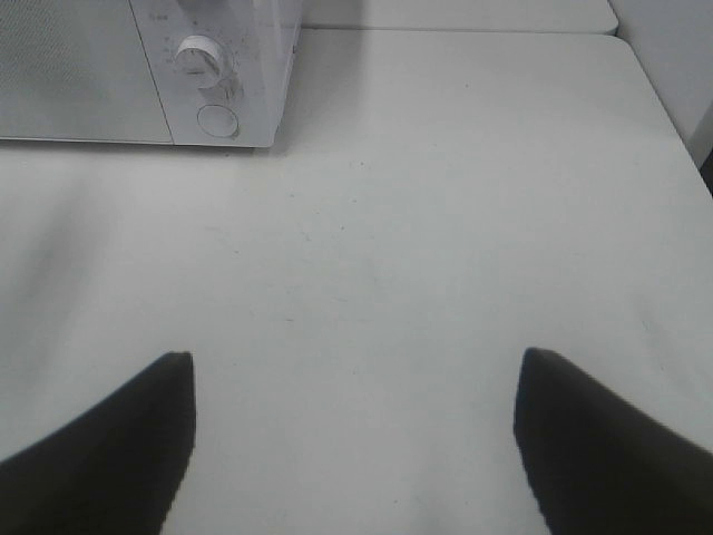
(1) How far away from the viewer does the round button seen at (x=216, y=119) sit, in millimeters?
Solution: approx. 496 mm
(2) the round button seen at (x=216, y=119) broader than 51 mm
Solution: no
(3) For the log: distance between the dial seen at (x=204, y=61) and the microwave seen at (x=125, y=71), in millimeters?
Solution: approx. 79 mm
